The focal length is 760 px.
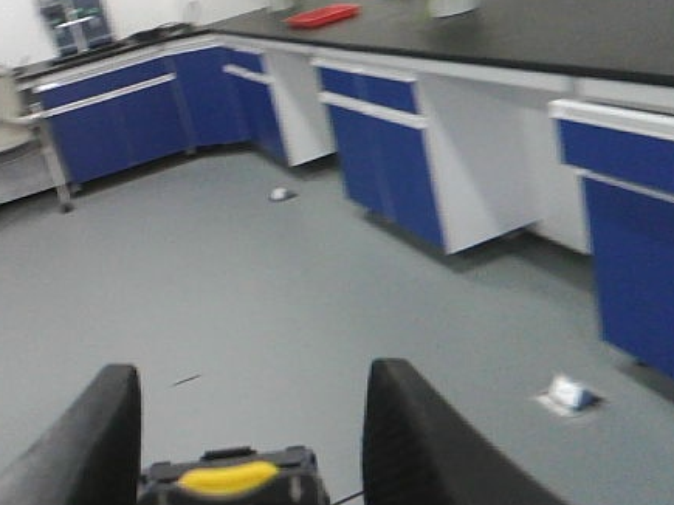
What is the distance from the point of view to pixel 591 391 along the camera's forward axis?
1854mm

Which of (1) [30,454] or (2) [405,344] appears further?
(2) [405,344]

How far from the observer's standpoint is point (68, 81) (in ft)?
13.84

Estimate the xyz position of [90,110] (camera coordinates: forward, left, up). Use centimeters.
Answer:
(431.3, 142.6, 82.3)

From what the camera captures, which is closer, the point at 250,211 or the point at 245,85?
the point at 250,211

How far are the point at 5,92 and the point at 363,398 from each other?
2897mm

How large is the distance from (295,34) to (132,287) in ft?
4.04

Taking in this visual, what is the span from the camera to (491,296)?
2342 millimetres

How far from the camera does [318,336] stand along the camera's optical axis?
2.33 m

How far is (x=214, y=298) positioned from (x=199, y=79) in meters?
2.04

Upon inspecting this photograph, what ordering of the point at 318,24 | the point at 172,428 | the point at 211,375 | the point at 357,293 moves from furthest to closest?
the point at 318,24 > the point at 357,293 > the point at 211,375 > the point at 172,428

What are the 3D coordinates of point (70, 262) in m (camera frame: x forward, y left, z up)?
(3.425, 1.220, -0.048)

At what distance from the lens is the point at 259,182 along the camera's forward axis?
154.02 inches

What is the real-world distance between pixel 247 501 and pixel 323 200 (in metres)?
3.32

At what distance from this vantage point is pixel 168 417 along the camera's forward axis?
210.5cm

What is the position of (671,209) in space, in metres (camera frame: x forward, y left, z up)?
(1.524, -0.624, 0.082)

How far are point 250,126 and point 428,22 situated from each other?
1.87 m

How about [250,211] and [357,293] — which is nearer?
[357,293]

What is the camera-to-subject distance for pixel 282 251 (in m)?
2.99

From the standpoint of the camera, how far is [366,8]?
10.959 ft

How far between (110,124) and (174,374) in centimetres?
250.0

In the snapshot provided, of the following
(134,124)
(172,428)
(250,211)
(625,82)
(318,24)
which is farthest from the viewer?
(134,124)

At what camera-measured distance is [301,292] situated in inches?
103.82
